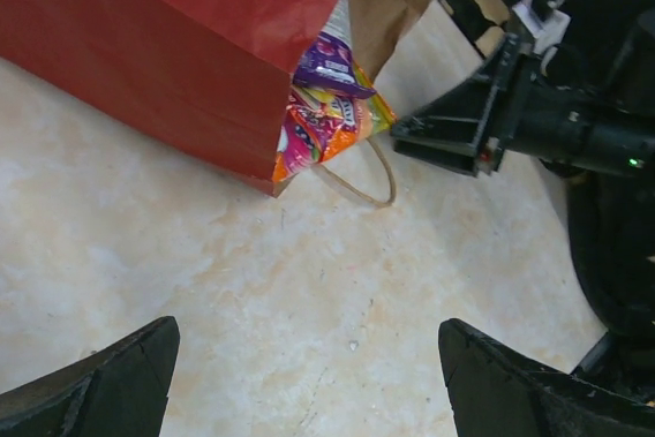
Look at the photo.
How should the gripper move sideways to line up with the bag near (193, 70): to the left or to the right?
left
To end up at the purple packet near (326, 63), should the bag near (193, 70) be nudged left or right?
right
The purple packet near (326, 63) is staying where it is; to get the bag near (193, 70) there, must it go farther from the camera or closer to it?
farther
